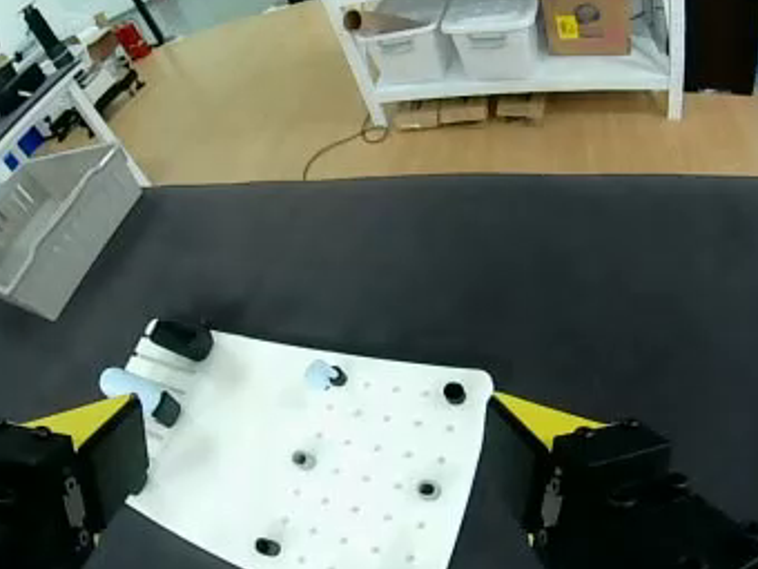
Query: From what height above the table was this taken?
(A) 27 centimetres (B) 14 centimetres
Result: (A)
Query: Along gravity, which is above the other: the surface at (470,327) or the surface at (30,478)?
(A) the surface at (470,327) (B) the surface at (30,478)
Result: (B)
